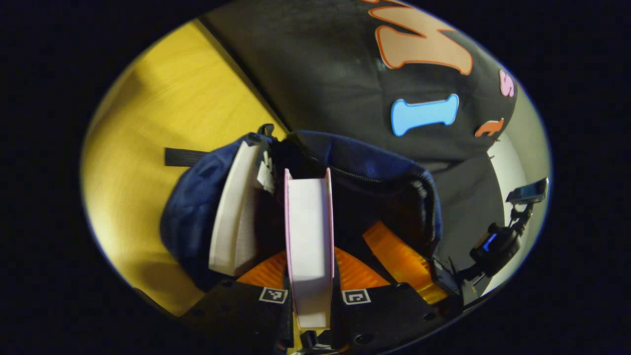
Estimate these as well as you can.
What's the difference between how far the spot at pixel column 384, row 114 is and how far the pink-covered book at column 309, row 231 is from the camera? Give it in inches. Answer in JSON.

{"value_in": 9.7}

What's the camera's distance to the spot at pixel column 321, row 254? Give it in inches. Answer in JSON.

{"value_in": 4.3}

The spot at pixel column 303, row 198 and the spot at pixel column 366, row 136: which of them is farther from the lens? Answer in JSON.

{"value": "spot at pixel column 366, row 136"}

